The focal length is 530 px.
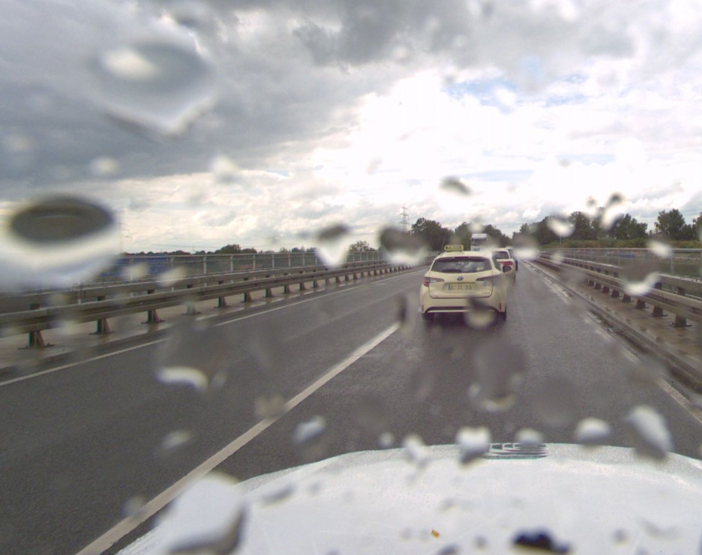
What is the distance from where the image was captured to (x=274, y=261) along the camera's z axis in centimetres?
2565

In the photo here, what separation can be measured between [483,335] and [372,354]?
8.07 ft

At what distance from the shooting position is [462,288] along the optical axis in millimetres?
9915

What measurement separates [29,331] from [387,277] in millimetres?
20077

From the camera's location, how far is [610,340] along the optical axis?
25.0 ft

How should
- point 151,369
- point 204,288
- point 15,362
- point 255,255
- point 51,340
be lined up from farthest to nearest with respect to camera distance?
point 255,255 → point 204,288 → point 51,340 → point 15,362 → point 151,369

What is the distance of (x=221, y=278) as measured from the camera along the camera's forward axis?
48.2 feet

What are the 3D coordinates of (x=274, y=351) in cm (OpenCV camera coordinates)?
(-102, 107, 857)

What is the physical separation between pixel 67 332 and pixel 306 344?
4.90 meters

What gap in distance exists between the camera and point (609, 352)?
680 centimetres

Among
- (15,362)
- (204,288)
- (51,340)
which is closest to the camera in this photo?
(15,362)

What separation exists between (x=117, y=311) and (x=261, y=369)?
4.67m

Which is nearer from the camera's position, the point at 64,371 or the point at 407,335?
the point at 64,371

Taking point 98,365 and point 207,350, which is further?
point 207,350

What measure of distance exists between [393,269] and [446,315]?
79.1ft

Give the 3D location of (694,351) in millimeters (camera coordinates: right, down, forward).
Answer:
(4400, 989, 6041)

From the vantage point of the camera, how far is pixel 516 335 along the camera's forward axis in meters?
8.54

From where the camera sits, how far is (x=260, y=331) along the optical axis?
10941 mm

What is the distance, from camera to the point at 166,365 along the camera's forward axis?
8.07m

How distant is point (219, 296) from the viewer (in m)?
14.0

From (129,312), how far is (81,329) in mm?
1204

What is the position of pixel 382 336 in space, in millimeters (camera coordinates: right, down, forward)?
(616, 997, 9358)
